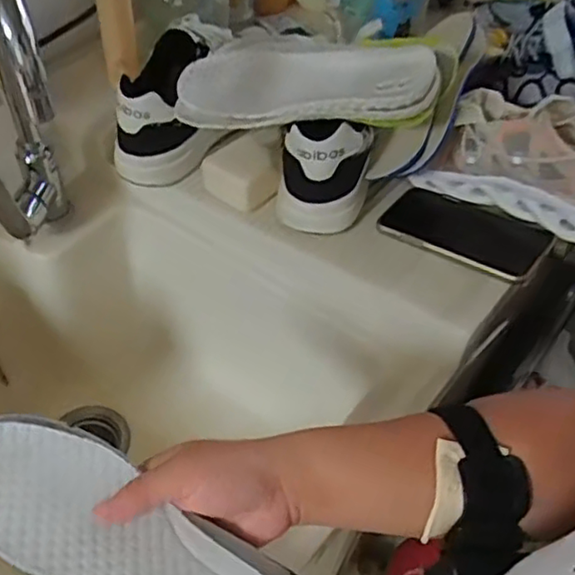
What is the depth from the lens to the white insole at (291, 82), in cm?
56.9
